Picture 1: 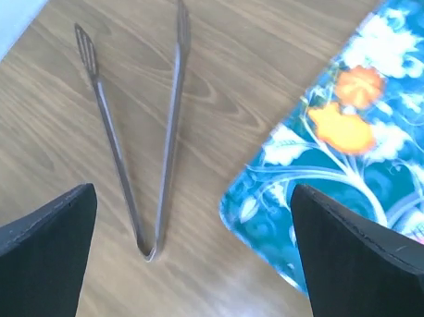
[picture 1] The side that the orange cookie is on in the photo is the right.
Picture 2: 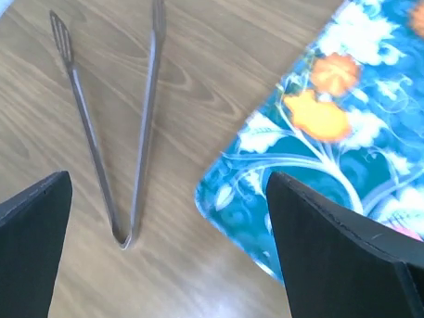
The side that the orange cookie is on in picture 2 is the right.
